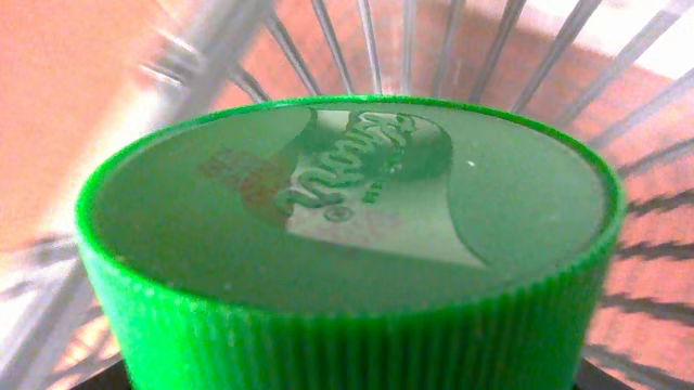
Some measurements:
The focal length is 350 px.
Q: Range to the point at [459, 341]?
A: 0.045 m
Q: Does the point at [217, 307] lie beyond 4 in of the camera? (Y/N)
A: N
